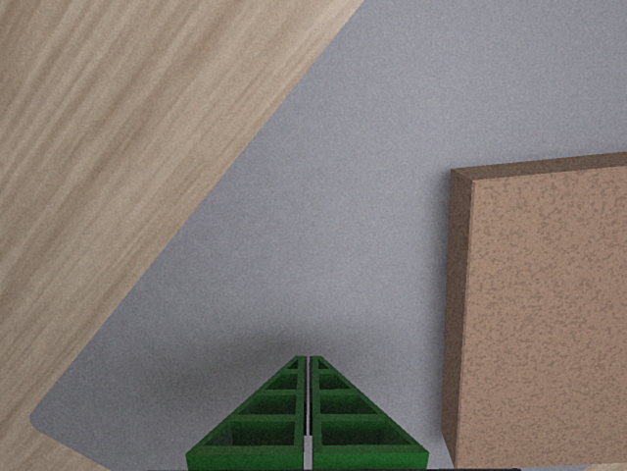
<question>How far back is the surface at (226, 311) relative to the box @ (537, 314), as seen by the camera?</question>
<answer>The gap is 3.1 centimetres.</answer>
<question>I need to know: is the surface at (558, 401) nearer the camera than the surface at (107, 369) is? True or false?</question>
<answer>true</answer>
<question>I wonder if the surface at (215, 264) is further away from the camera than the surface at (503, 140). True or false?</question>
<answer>true</answer>
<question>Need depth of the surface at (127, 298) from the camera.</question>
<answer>Its depth is about 16.6 centimetres.</answer>
